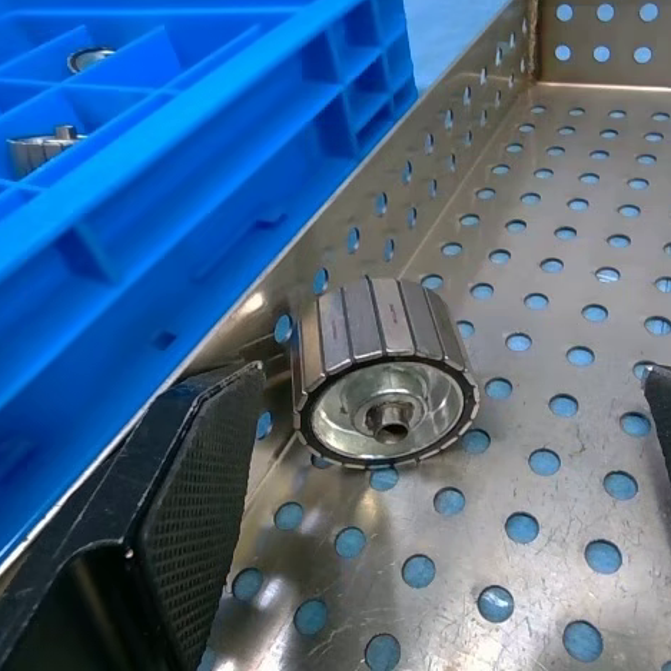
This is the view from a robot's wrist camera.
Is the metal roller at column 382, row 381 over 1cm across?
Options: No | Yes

Yes

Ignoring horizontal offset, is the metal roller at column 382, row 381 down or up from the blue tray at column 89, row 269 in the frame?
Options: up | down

down

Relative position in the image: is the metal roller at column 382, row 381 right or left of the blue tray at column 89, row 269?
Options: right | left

right

